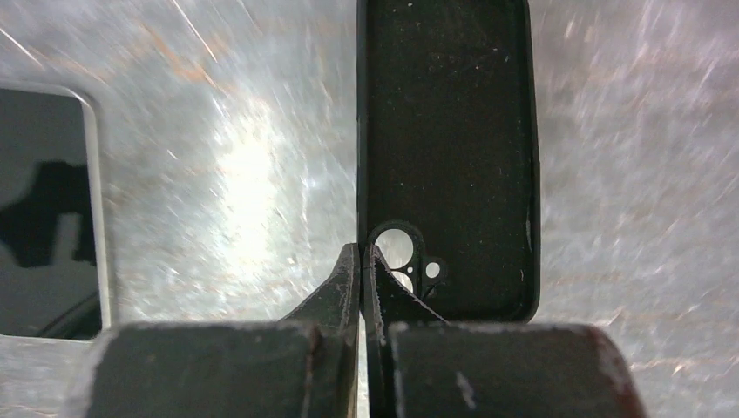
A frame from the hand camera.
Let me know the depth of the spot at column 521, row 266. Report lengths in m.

Somewhere near 0.180 m.

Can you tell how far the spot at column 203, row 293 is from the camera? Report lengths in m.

The spot at column 203, row 293 sits about 0.229 m away.

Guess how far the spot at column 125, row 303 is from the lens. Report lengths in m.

Its depth is about 0.230 m.

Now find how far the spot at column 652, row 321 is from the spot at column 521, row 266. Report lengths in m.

0.130 m or so.

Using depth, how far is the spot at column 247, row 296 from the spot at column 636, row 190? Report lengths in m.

0.237 m

